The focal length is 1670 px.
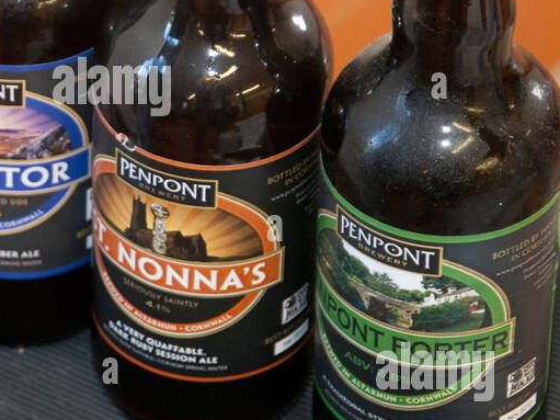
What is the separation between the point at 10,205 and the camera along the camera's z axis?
0.80 metres

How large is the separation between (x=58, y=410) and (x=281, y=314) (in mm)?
131

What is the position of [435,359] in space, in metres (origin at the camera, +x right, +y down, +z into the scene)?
(0.07, 0.06, 0.73)

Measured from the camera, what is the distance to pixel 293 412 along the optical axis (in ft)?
2.79

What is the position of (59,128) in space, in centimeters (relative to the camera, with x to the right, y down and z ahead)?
(-10, -4, 79)

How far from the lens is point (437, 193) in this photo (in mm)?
699

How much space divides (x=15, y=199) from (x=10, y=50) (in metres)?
0.08

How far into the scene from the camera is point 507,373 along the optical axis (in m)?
0.75

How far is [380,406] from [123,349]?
13 centimetres

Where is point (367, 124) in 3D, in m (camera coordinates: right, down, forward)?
(0.04, -0.04, 0.71)

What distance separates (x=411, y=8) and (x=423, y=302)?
0.12m

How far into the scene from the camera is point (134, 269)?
765 millimetres

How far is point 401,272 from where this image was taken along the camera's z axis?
2.34 ft

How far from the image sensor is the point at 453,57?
0.70 meters

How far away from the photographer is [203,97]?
72 centimetres

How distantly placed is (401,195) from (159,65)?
118 millimetres

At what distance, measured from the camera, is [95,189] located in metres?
0.77

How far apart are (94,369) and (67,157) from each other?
0.40ft
